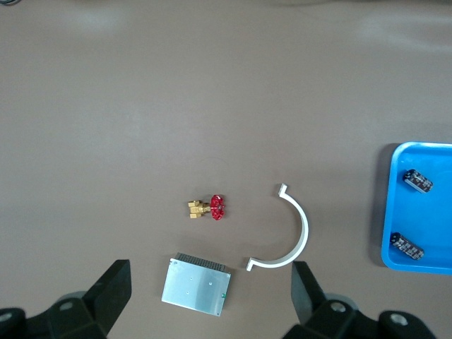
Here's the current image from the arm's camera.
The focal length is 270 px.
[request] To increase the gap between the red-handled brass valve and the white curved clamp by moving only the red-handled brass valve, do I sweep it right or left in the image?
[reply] Left
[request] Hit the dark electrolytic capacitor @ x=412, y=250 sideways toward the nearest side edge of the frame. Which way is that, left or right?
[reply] Right
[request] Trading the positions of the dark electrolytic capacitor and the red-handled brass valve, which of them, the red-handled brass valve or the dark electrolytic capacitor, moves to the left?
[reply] The dark electrolytic capacitor
